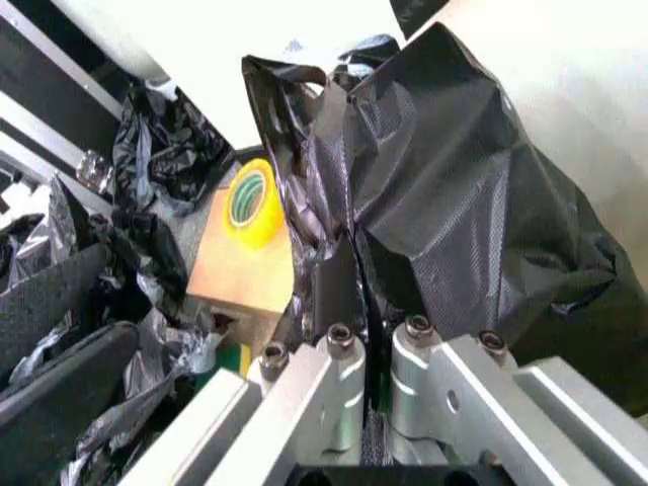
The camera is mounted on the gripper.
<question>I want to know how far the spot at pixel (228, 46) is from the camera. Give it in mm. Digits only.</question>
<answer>506</answer>
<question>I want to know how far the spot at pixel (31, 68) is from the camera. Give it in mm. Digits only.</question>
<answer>775</answer>
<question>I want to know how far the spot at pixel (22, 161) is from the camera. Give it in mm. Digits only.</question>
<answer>779</answer>
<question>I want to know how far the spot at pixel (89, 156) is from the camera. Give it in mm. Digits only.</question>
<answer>884</answer>
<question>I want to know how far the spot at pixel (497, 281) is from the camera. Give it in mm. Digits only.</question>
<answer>138</answer>
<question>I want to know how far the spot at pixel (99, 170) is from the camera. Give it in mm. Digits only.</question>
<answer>904</answer>
